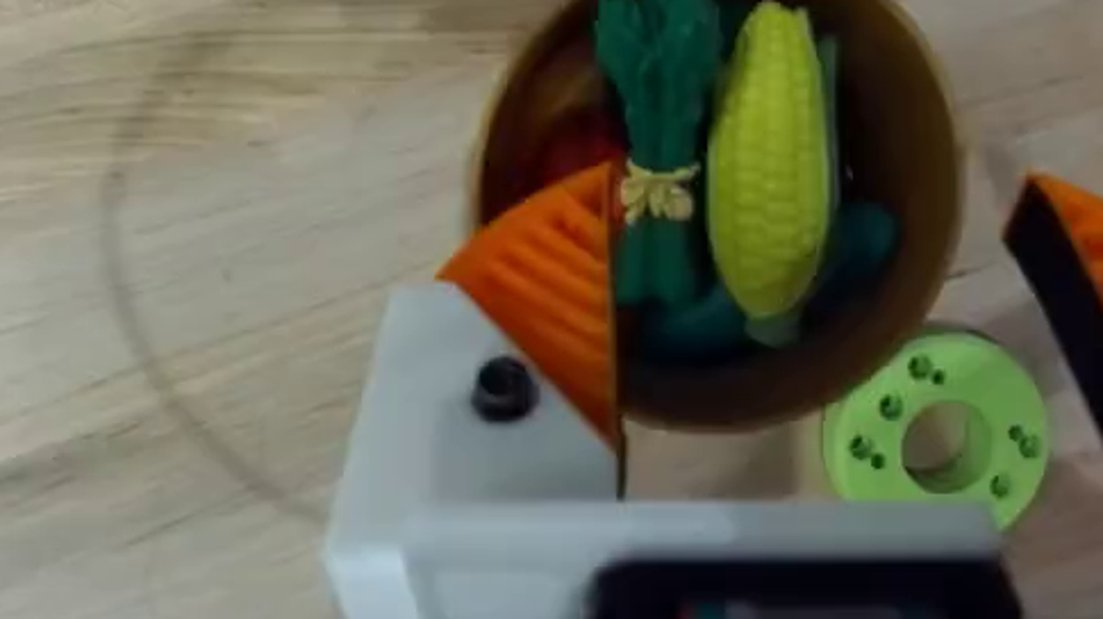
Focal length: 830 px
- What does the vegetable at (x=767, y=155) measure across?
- 0.037 m
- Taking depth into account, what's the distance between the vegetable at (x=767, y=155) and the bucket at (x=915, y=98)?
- 0.062 m
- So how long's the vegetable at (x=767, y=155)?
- 0.107 m
